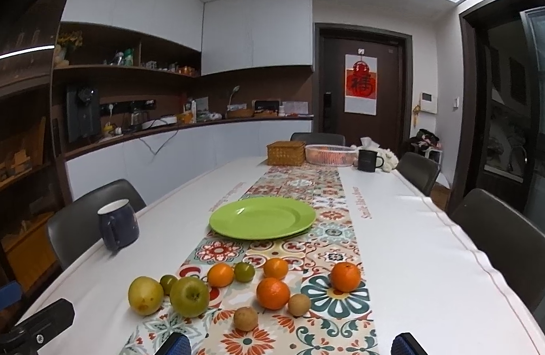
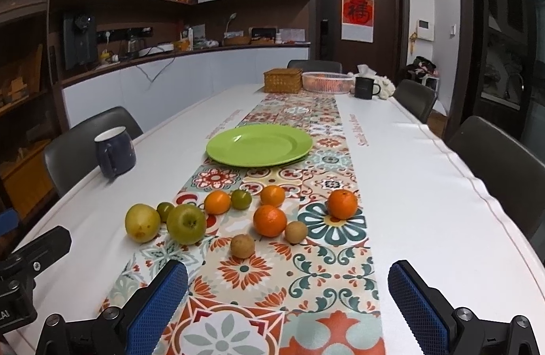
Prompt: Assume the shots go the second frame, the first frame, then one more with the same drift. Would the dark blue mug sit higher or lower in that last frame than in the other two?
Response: Lower

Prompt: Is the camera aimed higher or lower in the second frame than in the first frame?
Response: Lower

